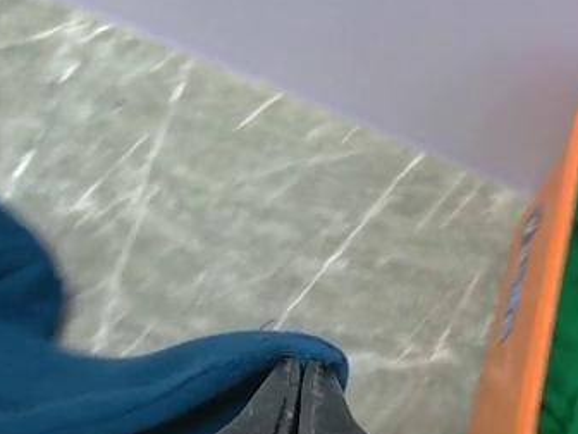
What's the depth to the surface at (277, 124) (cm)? Approx. 65.2 centimetres
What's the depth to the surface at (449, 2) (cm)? Approx. 54.2 centimetres
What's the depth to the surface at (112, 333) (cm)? Approx. 52.0 centimetres
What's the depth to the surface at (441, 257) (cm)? Approx. 60.0 centimetres
